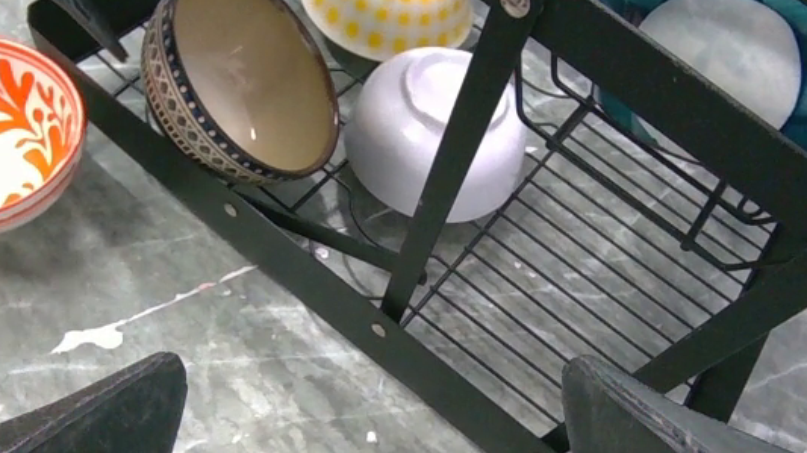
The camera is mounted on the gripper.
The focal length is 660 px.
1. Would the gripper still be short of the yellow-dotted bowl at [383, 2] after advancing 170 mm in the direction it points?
Yes
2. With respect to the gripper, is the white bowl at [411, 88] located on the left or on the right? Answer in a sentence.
To bring the tool in line with the white bowl at [411, 88], nudge it right.
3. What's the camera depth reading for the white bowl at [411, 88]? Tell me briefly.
The depth at the white bowl at [411, 88] is 355 mm.
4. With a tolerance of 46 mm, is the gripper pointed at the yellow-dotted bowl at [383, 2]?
No
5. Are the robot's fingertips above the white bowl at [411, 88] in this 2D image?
No.
